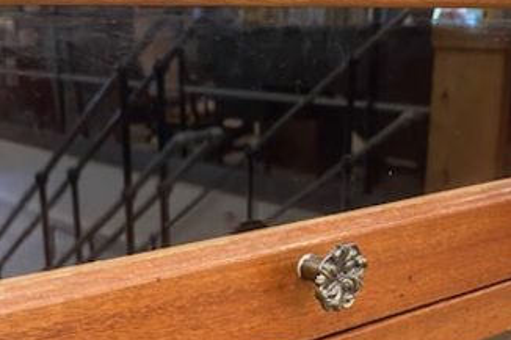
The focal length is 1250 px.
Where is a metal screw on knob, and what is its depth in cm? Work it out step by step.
Location: (334, 276)
Edges: (315, 290), (362, 256)
Size in pixels = √((362 - 315)² + (290 - 256)²) = 58 px
Actual size ≈ 2.7 cm
Depth = focal length × actual size / size in pixels = 1250 × 2.7 / 58 = 58.2 cm
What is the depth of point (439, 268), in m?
0.650
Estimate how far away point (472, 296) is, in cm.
67.8
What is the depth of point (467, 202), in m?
0.658
